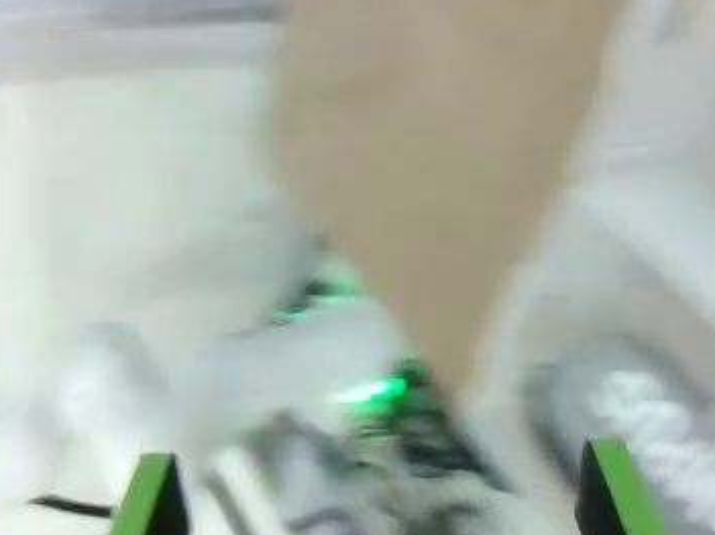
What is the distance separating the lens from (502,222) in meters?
0.540

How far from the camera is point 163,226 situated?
1970 millimetres

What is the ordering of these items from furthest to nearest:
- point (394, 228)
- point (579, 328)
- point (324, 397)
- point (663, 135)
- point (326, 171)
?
point (324, 397), point (326, 171), point (394, 228), point (579, 328), point (663, 135)

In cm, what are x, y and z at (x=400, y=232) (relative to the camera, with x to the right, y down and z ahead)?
(3.7, -3.0, 64.4)

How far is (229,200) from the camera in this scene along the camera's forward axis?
2.048 metres

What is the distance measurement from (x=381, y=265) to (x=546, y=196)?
0.218 m

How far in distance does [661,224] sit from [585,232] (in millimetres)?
61

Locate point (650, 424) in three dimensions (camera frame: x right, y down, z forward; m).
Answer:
(0.175, 0.095, 0.413)

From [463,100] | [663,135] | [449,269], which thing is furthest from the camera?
[449,269]

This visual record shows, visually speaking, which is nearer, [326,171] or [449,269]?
[449,269]

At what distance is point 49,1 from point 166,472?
1990 mm

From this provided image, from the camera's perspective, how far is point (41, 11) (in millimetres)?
1736

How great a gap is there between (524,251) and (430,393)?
371 mm

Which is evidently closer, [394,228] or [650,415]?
[650,415]

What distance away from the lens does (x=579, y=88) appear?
1.481 ft

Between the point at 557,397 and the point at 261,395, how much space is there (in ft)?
1.512

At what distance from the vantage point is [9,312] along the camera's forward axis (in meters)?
1.833

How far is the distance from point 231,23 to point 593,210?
1754mm

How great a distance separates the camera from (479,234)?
0.562 metres

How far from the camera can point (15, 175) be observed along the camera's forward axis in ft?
5.296

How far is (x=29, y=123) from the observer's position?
1.557 metres

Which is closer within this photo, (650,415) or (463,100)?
(650,415)

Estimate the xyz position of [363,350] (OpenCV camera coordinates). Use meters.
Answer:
(0.007, 0.101, 0.890)
